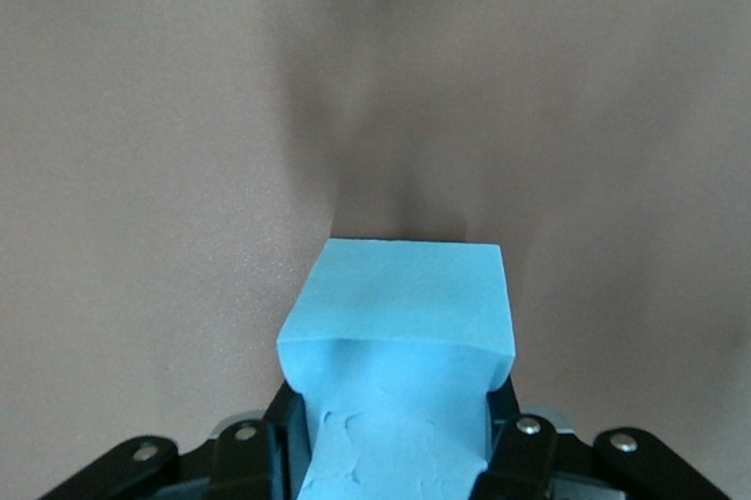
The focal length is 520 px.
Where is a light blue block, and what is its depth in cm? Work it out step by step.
Position in the image: (397, 342)
Opposite edges: (286, 375), (506, 375)
Apparent span = 506 − 286 = 220 px
True span ≈ 5.3 cm
Distance = focal length × true span ÷ apparent span = 520 × 5.3 ÷ 220 = 12.5 cm
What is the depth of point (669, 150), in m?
0.177
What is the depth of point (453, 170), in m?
0.174
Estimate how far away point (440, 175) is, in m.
0.175
